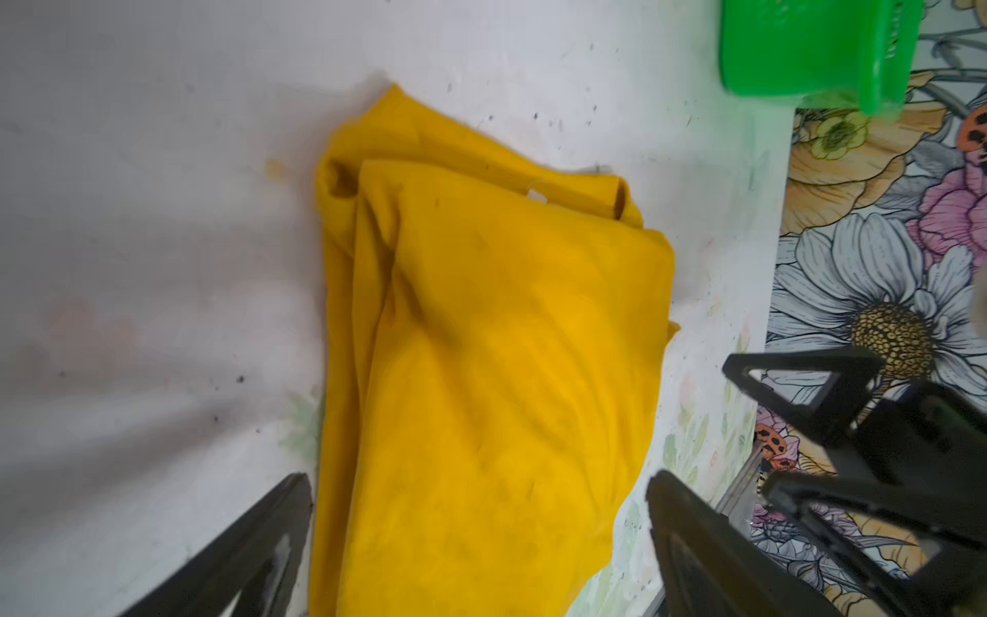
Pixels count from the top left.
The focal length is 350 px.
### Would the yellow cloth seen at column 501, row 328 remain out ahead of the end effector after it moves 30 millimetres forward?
Yep

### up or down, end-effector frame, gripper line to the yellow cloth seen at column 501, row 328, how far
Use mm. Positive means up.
19

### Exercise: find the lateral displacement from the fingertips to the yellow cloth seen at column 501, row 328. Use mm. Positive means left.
-9

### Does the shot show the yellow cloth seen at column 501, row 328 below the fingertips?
Nope

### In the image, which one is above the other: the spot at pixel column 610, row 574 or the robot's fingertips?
The robot's fingertips

